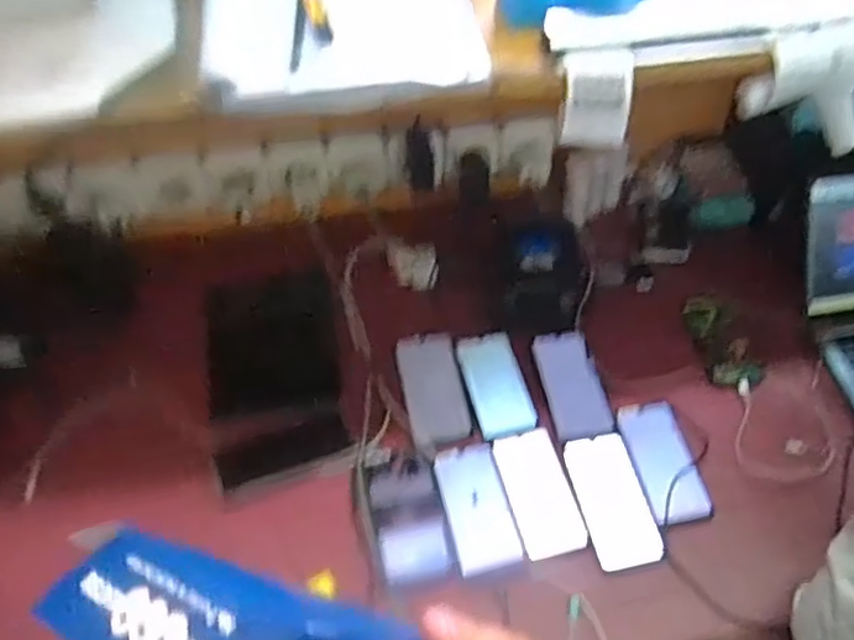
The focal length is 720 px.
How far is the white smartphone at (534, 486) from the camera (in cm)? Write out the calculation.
Edges: (518, 434), (561, 556)
Real size across the line of sight: about 15.3 cm
Apparent size = sqrt((561 - 518)^2 + (556 - 434)^2) = 129 px
Depth = focal length * real size / apparent size = 720 * 15.3 / 129 = 85.4 cm
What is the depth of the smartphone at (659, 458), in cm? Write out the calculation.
Edges: (640, 405), (688, 523)
Real size across the line of sight: about 15.7 cm
Apparent size = sqrt((688 - 640)^2 + (523 - 405)^2) = 127 px
Depth = focal length * real size / apparent size = 720 * 15.7 / 127 = 89.0 cm
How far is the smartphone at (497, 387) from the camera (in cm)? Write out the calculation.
Edges: (480, 336), (513, 435)
Real size across the line of sight: about 13.6 cm
Apparent size = sqrt((513 - 480)^2 + (435 - 336)^2) = 104 px
Depth = focal length * real size / apparent size = 720 * 13.6 / 104 = 94.2 cm
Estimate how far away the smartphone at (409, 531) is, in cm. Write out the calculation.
Edges: (391, 458), (420, 585)
Real size across the line of sight: about 14.7 cm
Apparent size = sqrt((420 - 391)^2 + (585 - 458)^2) = 130 px
Depth = focal length * real size / apparent size = 720 * 14.7 / 130 = 81.4 cm
